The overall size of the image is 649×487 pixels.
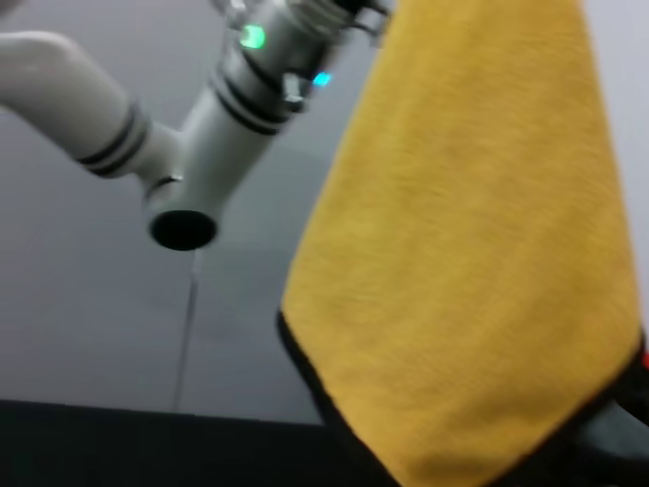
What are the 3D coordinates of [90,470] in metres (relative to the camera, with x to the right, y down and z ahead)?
(-0.209, 0.195, 0.538)

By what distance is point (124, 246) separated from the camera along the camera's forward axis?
2.153 feet

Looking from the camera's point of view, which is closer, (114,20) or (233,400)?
(114,20)

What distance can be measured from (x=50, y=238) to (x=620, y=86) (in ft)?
2.007

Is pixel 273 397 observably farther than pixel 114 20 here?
Yes

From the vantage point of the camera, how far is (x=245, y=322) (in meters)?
0.703

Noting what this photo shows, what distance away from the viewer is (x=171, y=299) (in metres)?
0.679

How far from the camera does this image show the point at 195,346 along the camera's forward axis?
693mm

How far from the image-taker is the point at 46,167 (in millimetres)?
624

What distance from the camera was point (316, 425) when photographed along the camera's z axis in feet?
2.373

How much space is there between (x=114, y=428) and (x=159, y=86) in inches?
13.75

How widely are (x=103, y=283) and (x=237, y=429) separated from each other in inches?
8.41

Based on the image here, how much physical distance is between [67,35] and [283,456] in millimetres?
473

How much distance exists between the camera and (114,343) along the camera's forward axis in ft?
2.200

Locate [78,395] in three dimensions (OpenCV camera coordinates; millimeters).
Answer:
(-272, 161, 667)

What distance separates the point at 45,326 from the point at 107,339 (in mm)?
64

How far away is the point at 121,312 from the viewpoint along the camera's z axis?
2.189 ft

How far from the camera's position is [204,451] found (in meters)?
0.611

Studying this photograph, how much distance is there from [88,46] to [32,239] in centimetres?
20.3

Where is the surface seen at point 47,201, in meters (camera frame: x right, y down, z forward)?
(-0.289, -0.045, 0.630)
